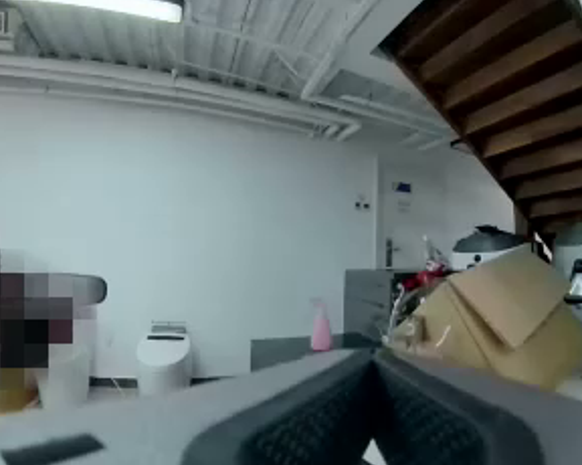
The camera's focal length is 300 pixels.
Q: What is the distance between the camera and the point at (x=144, y=55)?
[A] 2.48 m
[B] 4.43 m
A: [A]
Q: Depth to the point at (x=411, y=144), please.
[A] 11.65 m
[B] 5.13 m
[C] 7.73 m
[D] 3.40 m
A: [D]
Q: From where the camera stands, is the point at (x=312, y=35) or the point at (x=498, y=259) closer?
[A] the point at (x=498, y=259)
[B] the point at (x=312, y=35)
A: [A]
Q: How far away does the point at (x=384, y=136) sit from the point where this was shot?
[A] 0.74 m
[B] 1.23 m
[C] 2.04 m
[D] 3.39 m
A: [D]
Q: Find the depth of the point at (x=269, y=227).
[A] 2.97 m
[B] 1.50 m
A: [A]
Q: How far is the point at (x=120, y=203) from where the picture was taken?
[A] 2.65 m
[B] 0.42 m
[C] 0.78 m
[D] 1.43 m
A: [A]
